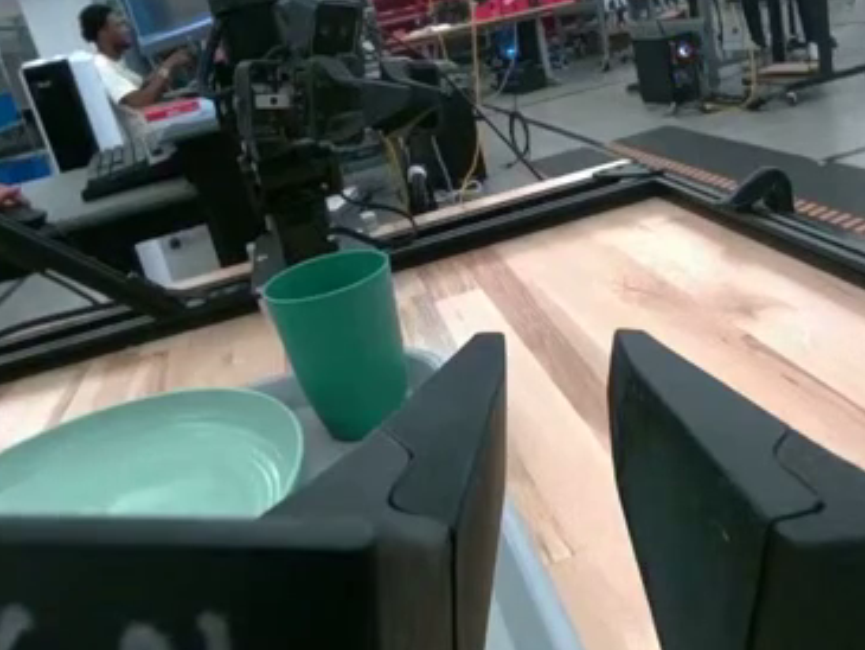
How far away is the cup from the hand's fingertips?
A. 805 millimeters B. 353 millimeters C. 533 millimeters
B
